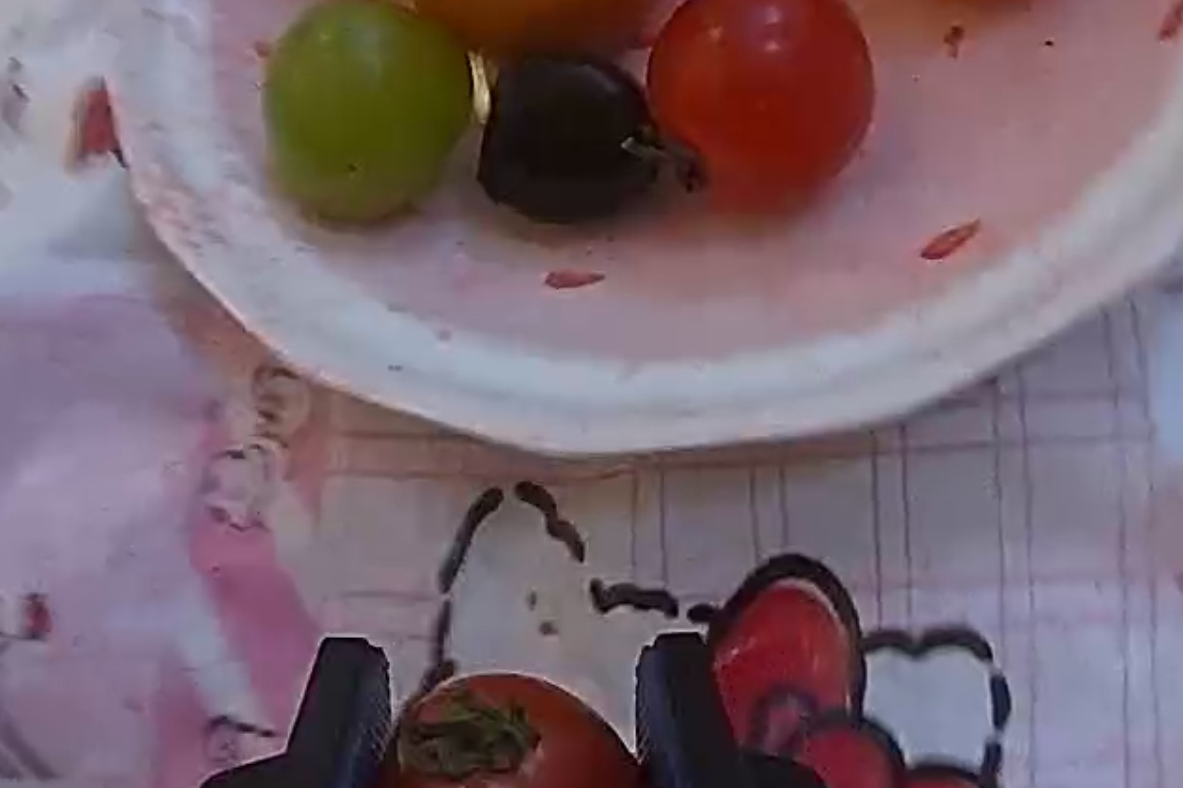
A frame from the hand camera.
Suppose the camera faces due south. Is the small dark round fruit at column 574, row 149 on the west or east side of the red cherry tomato at column 762, row 64? east
Sweeping the gripper from the image's right edge toward its left edge, which object does it meet first, the small dark round fruit at column 574, row 149 or the red cherry tomato at column 762, row 64? the red cherry tomato
If the length of the red cherry tomato at column 762, row 64 is found by multiplying the length of the plate at column 1044, row 149 by some factor, would a factor smaller than 1 be wrong? no
